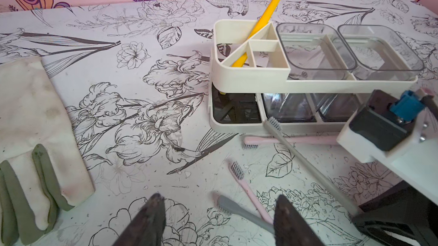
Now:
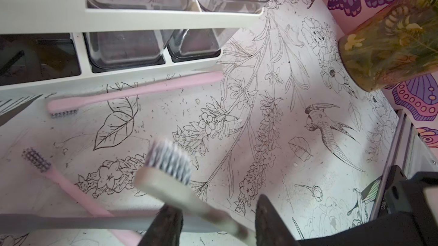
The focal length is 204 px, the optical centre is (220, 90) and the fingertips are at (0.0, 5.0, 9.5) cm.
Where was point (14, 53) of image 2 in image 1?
[230, 108]
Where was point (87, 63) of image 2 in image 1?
[265, 116]
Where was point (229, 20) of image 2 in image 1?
[380, 86]
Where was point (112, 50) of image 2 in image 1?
[280, 109]
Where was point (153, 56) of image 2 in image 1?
[307, 116]
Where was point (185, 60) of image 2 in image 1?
[333, 121]
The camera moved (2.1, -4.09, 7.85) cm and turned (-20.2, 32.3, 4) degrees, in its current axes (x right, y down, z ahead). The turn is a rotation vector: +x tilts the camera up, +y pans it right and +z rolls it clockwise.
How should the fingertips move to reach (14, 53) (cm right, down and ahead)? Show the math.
Same point in image 1: (230, 108)
Lens distortion: small
With the camera's turn undone = (230, 108) rotated by (20.2, -32.3, -4) degrees = (100, 34)
Disparity in x = 100 - 14 = 86 px
Pixels from centre = 100 - 220 = -120 px
Depth = (focal length · move right - pixels from centre · move ahead) / disparity = (204 · 2.1 - (-120) · 7.85) / 86 = (428.4 - (-942)) / 86 = 1370.4 / 86 = 15.9 cm
Right of the camera ≈ -16.1 cm
Down from the camera ≈ -2.7 cm
Offset = (right, down, depth) - fingertips = (-16.1, -2.7, 15.9) - (0.0, 5.0, 9.5) = (-16.1, -7.7, 6.4) cm
Would the fingertips close on that exact spot? no
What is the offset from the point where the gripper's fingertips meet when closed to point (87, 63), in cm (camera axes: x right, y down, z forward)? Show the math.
Same point in image 1: (265, 116)
Lens distortion: small
With the camera's turn undone = (265, 116) rotated by (20.2, -32.3, -4) degrees = (144, 42)
Disparity in x = 144 - 87 = 57 px
Pixels from centre = 144 - 220 = -76 px
Depth = (focal length · move right - pixels from centre · move ahead) / disparity = (204 · 2.1 - (-76) · 7.85) / 57 = (428.4 - (-596.6)) / 57 = 1025 / 57 = 18.0 cm
Right of the camera = (x - centre x) · depth / focal length = (87 - 220) · 18.0 / 204 = -11.7 cm
Down from the camera = (y - centre y) · depth / focal length = (63 - 90) · 18.0 / 204 = -2.4 cm
Offset = (right, down, depth) - fingertips = (-11.7, -2.4, 18.0) - (0.0, 5.0, 9.5) = (-11.7, -7.4, 8.5) cm
Would the fingertips close on that exact spot? no
